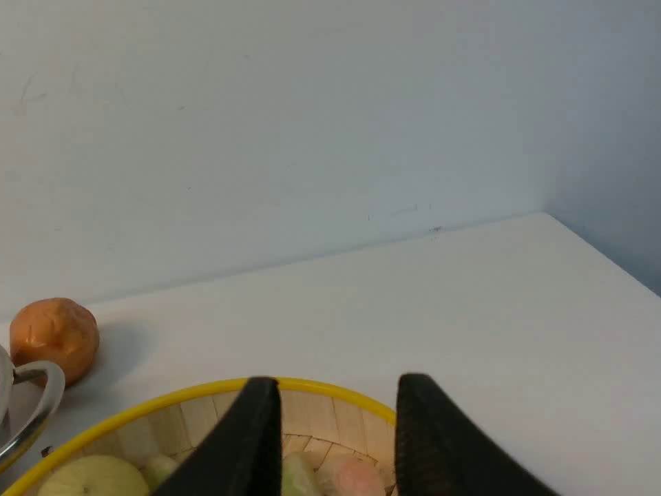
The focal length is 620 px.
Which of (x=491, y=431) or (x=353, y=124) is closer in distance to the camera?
(x=491, y=431)

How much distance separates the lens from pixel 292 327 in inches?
19.66

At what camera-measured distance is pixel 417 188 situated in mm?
596

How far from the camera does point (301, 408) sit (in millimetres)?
353

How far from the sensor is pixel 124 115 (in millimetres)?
527

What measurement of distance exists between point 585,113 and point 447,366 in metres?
0.30

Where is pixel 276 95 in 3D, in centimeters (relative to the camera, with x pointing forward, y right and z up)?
(53.9, -4.7, 13.1)

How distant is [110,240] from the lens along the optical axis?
0.57 metres

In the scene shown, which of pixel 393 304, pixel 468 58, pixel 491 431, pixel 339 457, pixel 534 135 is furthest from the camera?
pixel 534 135

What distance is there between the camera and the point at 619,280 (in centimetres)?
49.2

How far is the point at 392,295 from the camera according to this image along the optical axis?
521 mm

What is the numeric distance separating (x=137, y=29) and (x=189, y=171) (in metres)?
0.12

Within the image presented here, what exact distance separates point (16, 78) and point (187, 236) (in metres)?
0.19

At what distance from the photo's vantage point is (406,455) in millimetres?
104

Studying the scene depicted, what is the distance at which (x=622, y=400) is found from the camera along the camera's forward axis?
376mm

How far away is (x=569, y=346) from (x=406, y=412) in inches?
14.25

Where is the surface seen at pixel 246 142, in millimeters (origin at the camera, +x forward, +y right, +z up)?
(553, -75, 93)

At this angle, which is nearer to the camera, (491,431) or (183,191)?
(491,431)

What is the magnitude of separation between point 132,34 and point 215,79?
0.239ft

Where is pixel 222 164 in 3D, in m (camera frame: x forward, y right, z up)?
(0.558, -0.096, 0.074)

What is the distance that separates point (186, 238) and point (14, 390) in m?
0.22

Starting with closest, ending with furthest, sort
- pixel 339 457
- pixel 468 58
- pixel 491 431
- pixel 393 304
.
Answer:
pixel 339 457 → pixel 491 431 → pixel 393 304 → pixel 468 58
